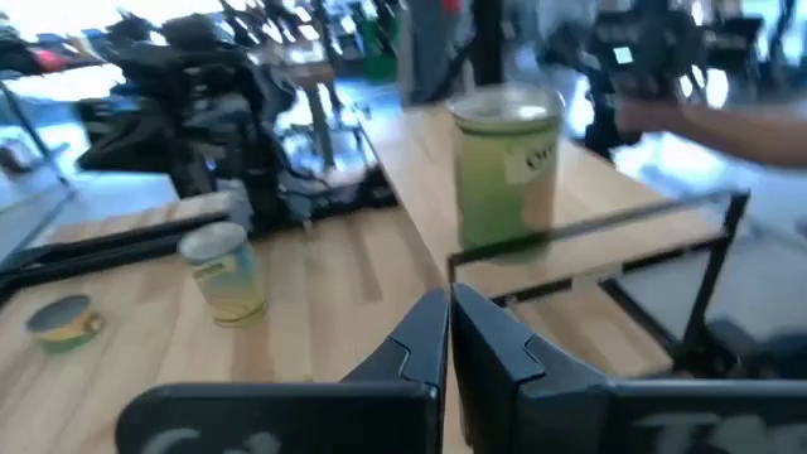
Query: If one arm comes in from the left edge of the photo and another from the right, which arm is farther from the yellow-green can at (214,247), left or right?
Result: right
Query: To make the yellow-green can at (214,247) bump the silver-topped can at (508,115) by a sideways shove, should the shove go leftward or rightward, as the camera sees it?
Result: rightward
